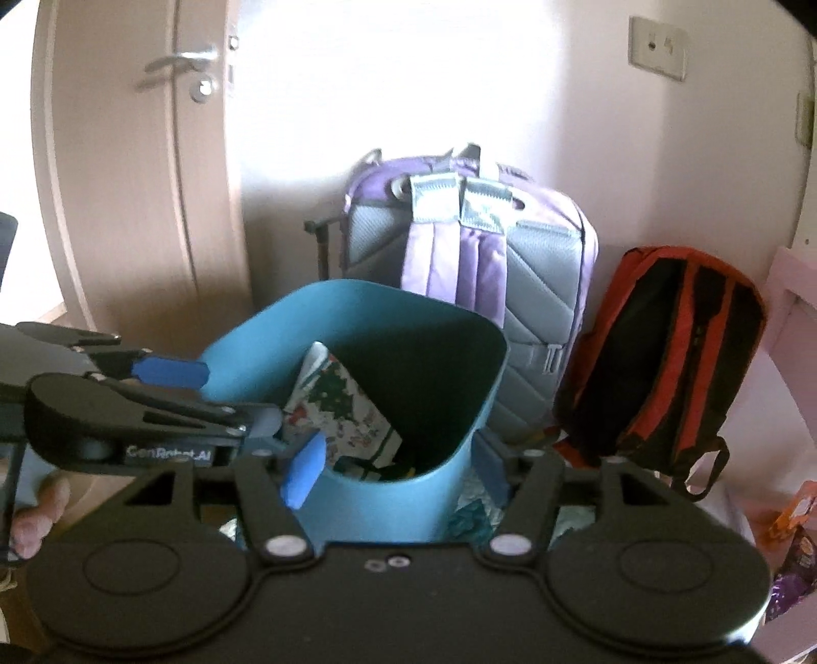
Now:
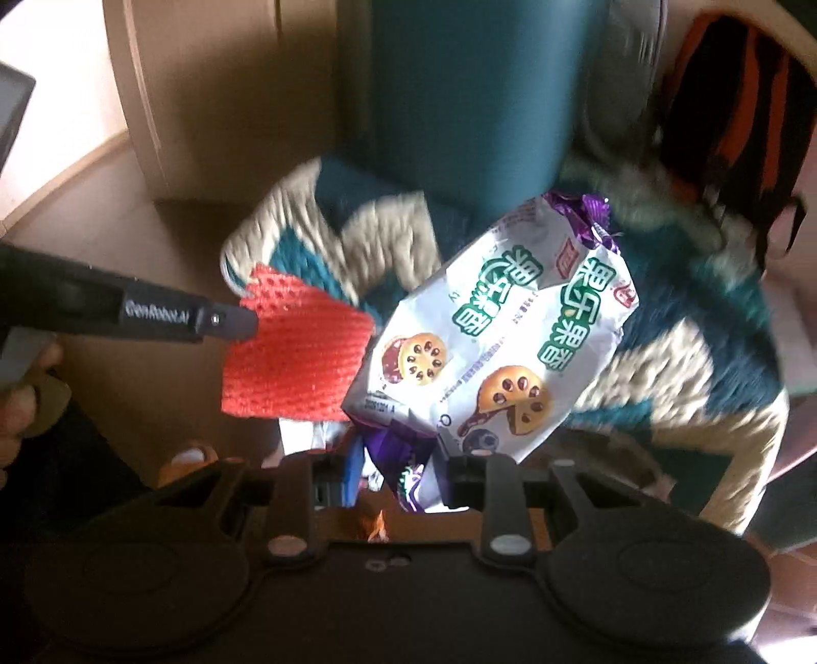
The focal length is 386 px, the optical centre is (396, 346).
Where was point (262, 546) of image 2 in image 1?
on the gripper
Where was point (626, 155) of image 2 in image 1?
hidden
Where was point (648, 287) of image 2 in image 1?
hidden
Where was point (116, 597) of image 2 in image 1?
on the gripper
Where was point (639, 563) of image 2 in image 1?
on the gripper
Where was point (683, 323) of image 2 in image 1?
hidden
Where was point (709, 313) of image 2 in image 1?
hidden
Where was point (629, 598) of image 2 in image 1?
on the gripper
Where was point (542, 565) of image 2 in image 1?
on the gripper
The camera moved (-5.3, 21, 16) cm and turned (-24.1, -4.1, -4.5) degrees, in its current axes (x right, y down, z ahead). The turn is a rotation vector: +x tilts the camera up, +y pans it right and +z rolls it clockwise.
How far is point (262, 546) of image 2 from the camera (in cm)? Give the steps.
Match in image 1: it moves with the camera, so can't triangulate
Depth by eye ≈ 5.6 cm
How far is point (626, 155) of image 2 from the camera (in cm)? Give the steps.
Match in image 1: hidden, so can't triangulate
Depth by eye ≈ 39.7 cm
